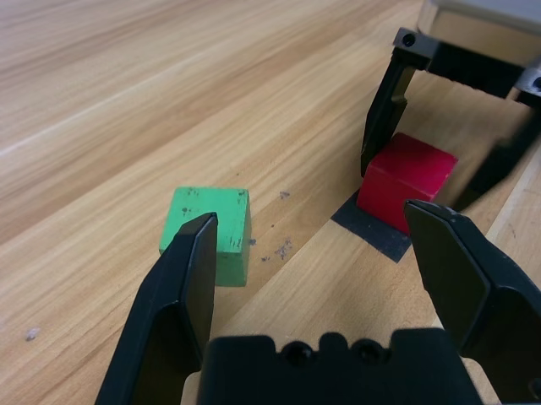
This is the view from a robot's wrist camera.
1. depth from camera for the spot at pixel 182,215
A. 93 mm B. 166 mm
B. 166 mm
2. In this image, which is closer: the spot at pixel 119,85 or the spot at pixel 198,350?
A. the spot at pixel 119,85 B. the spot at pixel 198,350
B. the spot at pixel 198,350
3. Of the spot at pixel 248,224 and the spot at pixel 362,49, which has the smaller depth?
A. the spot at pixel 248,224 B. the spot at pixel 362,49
A. the spot at pixel 248,224
